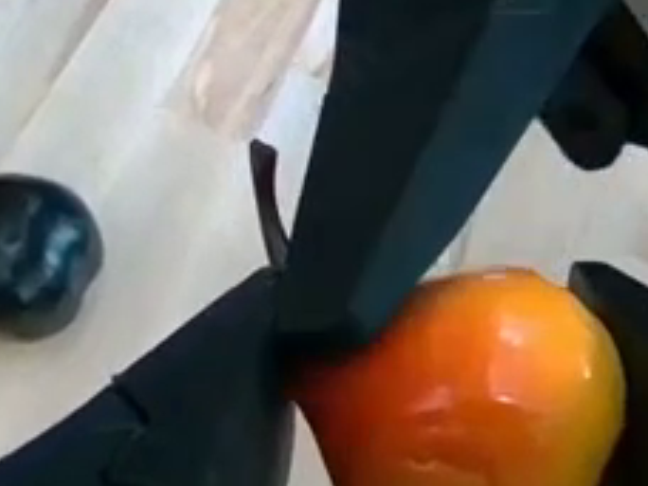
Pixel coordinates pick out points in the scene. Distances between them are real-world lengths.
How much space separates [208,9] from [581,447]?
1.226 ft

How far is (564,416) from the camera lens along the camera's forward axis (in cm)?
8.5

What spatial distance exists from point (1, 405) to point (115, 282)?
6.0 cm

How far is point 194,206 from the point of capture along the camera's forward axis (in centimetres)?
38.5

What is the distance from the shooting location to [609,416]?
88 millimetres

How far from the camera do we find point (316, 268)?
9.1 cm

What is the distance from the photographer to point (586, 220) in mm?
437

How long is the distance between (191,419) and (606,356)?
4.0 cm

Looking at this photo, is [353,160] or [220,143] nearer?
[353,160]

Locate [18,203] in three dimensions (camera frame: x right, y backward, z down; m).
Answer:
(-0.102, -0.317, -0.014)

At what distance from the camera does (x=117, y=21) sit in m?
0.413

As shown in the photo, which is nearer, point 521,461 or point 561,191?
point 521,461

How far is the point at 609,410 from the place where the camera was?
88 millimetres

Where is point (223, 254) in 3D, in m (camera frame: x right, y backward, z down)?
(-0.040, -0.379, 0.004)

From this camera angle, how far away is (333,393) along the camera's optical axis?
0.092 m

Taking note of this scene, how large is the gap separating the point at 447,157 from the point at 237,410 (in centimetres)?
3.2
